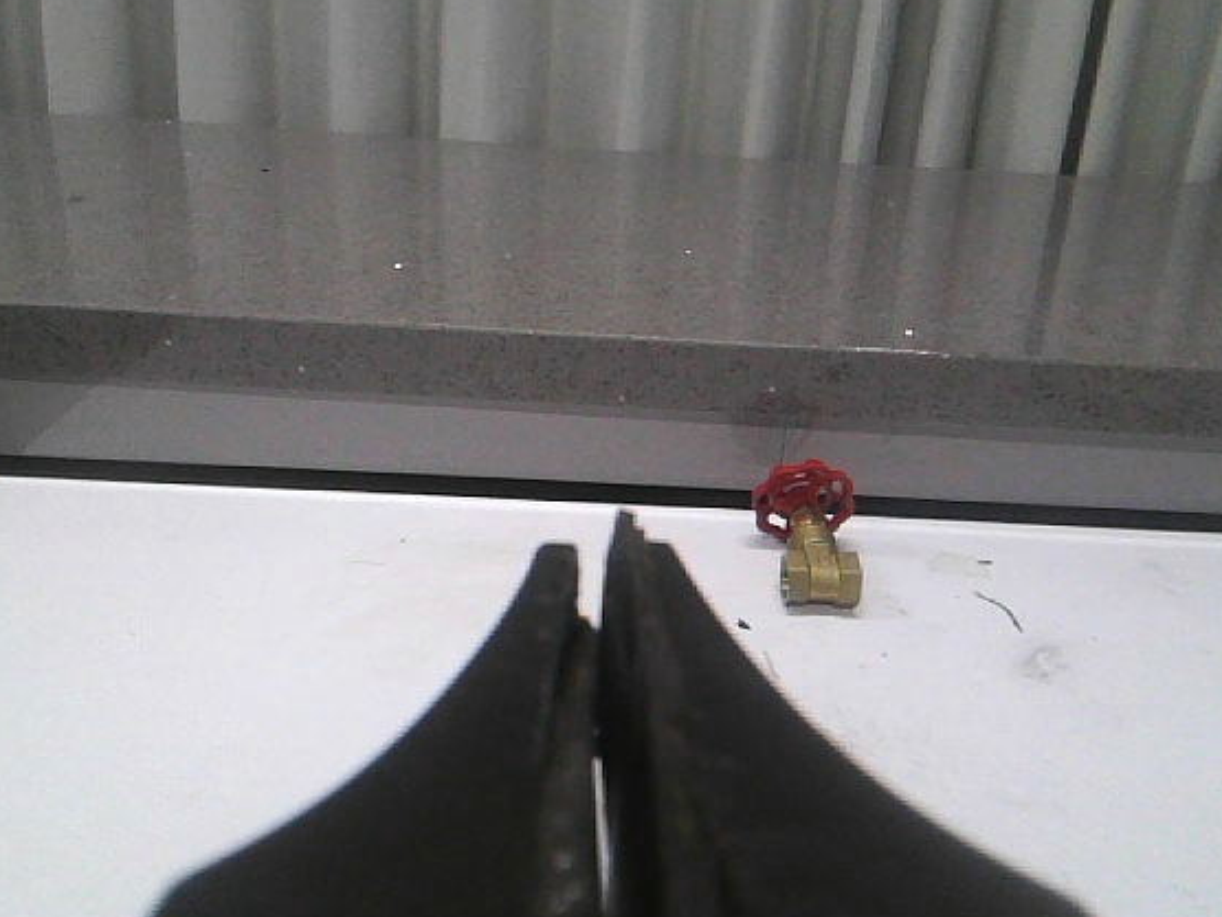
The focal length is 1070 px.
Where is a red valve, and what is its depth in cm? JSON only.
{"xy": [812, 482], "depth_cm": 53.1}
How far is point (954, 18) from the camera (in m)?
1.11
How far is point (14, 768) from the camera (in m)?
0.37
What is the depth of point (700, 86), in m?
1.16
